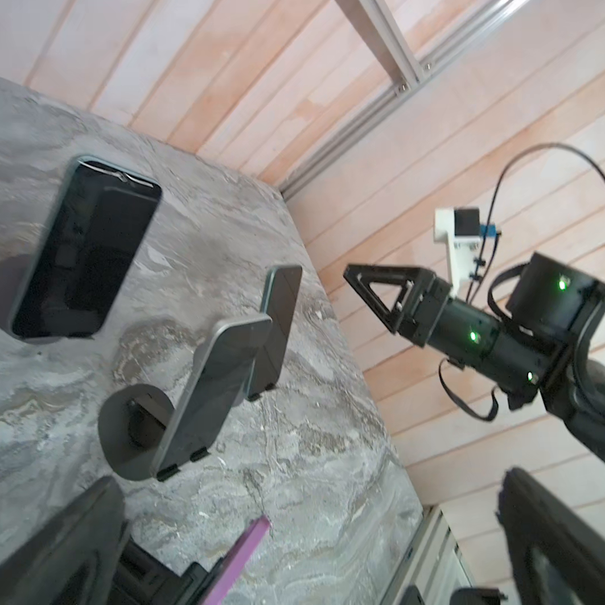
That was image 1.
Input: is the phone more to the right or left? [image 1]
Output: left
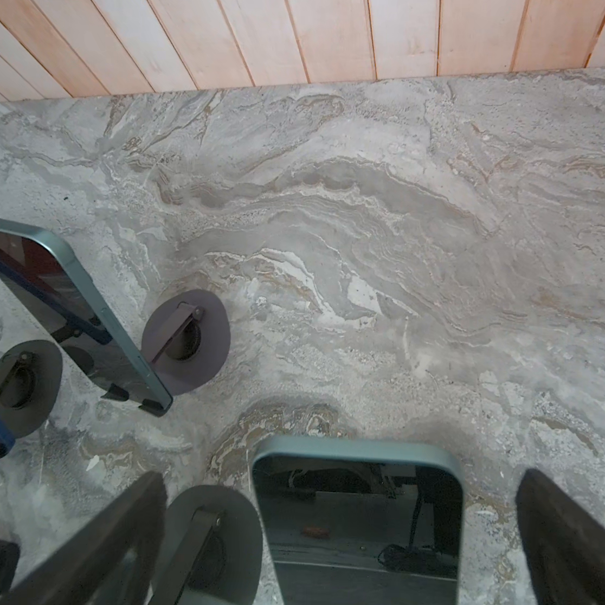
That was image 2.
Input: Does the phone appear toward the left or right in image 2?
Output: left
